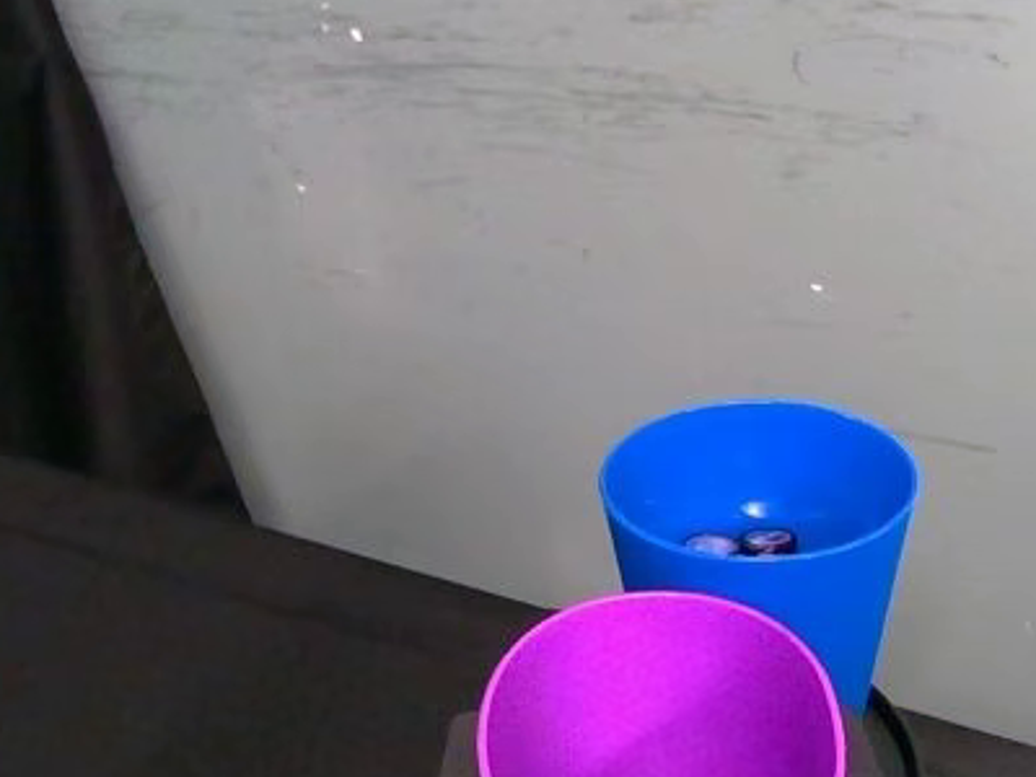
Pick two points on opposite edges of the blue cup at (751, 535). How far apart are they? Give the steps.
Actual size: about 6.0 cm
Edge pixels: (604, 500), (894, 569)
Apparent size = sqrt((894 - 604)^2 + (569 - 500)^2) = 298 px
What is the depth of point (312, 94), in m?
0.736
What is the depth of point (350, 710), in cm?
40.3
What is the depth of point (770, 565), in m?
0.185
